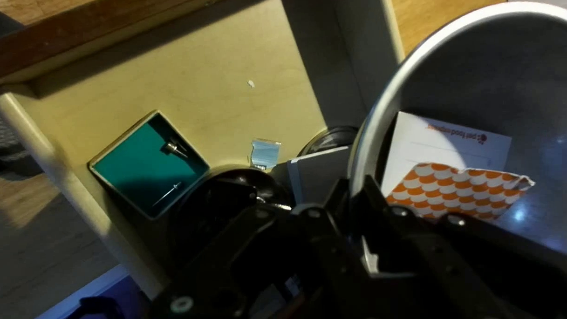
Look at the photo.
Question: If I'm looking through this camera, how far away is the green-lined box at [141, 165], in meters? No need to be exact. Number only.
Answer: 0.29

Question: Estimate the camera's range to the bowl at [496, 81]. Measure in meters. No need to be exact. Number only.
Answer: 0.19

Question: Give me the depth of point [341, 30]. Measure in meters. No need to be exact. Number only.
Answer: 0.36

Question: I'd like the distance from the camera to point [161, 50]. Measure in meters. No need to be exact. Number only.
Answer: 0.29

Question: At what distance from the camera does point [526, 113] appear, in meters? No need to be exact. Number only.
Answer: 0.19

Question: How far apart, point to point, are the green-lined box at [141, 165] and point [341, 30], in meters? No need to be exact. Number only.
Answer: 0.24

